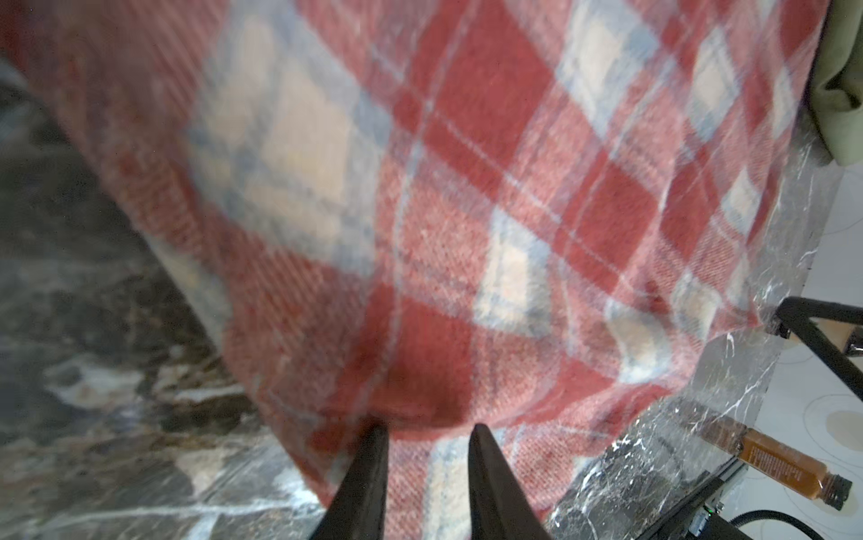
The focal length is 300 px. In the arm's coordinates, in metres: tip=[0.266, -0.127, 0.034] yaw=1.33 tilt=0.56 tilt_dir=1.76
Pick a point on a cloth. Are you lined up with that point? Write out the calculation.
Cloth: at (537, 188)
Where the gripper would land: (414, 428)
Gap right in the picture ≈ 0.046 m
Gap up in the picture ≈ 0.072 m
Picture right, in the arm's axes = (cos(yaw), sin(yaw)) = (cos(1.33), sin(1.33)) = (0.238, 0.971)
Picture up, in the arm's axes = (-sin(yaw), cos(yaw)) = (-0.971, 0.238)
Move = gap right × picture right + gap up × picture up = 0.046 × (0.238, 0.971) + 0.072 × (-0.971, 0.238) = (-0.059, 0.062) m
New position = tip + move = (0.266, -0.127) + (-0.059, 0.062) = (0.207, -0.065) m
Length of the move = √((-0.059)² + 0.062²) = 0.086 m
Lined up (within 0.02 m)? 0.086 ≥ 0.02, so no
